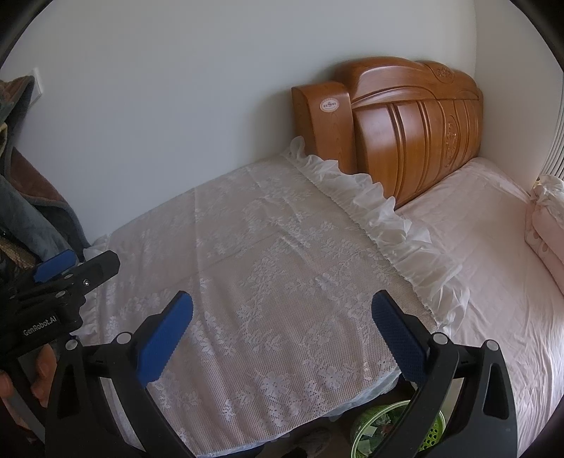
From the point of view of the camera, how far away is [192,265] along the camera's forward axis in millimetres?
375

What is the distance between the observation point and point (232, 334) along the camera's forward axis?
0.927 ft

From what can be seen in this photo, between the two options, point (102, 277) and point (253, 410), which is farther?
point (253, 410)

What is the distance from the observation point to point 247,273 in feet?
1.141

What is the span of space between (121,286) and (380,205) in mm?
549

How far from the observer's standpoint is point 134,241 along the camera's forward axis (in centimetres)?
45.3

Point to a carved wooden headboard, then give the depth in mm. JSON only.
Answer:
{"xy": [405, 134], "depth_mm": 585}

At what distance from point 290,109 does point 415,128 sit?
1.484 feet

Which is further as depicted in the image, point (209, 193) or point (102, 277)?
point (209, 193)

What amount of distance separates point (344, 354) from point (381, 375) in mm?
60

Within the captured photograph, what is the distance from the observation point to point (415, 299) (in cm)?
26.5

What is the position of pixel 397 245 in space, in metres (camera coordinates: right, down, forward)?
(0.190, 0.021, 0.319)

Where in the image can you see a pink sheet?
(493, 246)

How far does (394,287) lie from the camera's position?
0.934ft

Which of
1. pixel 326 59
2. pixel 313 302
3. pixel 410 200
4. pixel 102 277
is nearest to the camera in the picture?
pixel 102 277

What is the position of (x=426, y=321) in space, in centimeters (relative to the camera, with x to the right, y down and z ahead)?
(20.7, 12.6, 23.9)

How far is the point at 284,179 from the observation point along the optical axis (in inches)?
19.99

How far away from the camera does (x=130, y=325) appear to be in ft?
0.988

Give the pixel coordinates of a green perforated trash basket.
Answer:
[374,429]

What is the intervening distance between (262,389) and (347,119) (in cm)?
61.1
